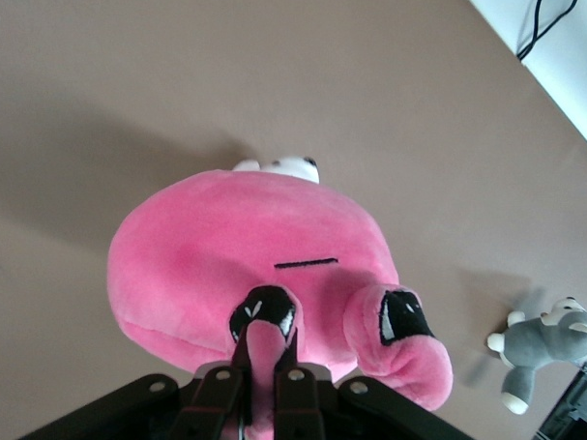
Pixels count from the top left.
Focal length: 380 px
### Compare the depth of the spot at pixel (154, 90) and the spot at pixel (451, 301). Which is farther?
the spot at pixel (451, 301)

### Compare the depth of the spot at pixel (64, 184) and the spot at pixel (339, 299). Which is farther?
the spot at pixel (64, 184)

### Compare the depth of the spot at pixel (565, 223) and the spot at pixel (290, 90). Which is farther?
the spot at pixel (565, 223)

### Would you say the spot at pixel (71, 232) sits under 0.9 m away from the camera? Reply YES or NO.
YES

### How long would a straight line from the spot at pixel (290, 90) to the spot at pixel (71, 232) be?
roughly 0.348 m

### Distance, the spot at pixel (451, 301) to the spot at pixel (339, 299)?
roughly 0.667 m

